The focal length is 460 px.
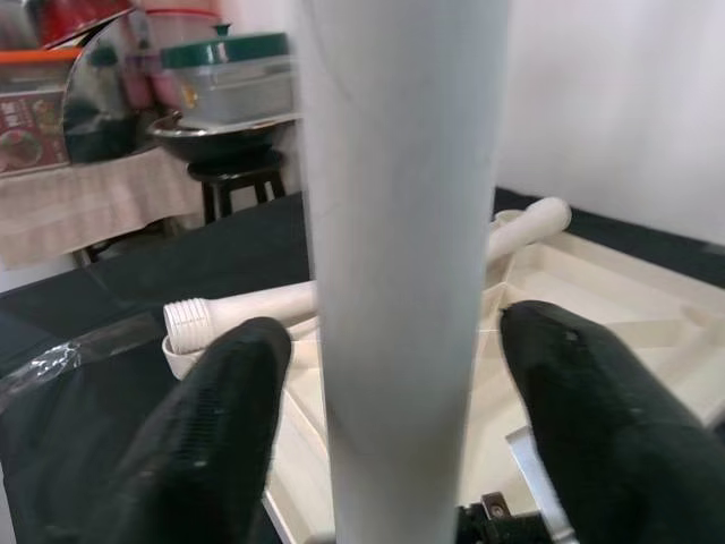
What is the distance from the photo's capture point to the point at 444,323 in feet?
0.268

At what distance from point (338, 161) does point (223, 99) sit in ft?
3.234

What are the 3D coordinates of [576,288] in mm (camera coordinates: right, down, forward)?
(231, 23, 521)

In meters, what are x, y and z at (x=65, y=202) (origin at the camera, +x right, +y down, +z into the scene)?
(-0.715, -0.153, 1.061)

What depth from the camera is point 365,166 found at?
71 mm

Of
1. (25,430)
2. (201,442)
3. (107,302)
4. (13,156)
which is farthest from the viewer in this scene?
(13,156)

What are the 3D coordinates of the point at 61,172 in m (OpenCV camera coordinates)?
(-0.709, -0.217, 1.042)

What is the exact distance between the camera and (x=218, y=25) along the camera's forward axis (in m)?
1.063

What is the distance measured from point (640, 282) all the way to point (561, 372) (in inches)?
19.70

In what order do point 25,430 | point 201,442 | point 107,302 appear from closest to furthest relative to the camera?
point 201,442 < point 25,430 < point 107,302

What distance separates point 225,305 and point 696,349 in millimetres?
405

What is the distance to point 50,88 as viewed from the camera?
3.332 ft

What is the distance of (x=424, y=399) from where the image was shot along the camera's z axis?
0.283 feet

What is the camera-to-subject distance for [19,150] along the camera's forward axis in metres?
1.004

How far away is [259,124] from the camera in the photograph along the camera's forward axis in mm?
1006

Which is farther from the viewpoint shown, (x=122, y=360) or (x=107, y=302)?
(x=107, y=302)

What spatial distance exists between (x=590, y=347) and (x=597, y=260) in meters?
0.523

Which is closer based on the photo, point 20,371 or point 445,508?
point 445,508

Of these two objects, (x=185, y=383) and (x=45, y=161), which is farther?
(x=45, y=161)

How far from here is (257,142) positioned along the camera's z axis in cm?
105.4

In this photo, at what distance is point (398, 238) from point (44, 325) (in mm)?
578

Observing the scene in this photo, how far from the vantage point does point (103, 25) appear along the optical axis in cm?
107.7

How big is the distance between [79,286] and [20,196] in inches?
23.96
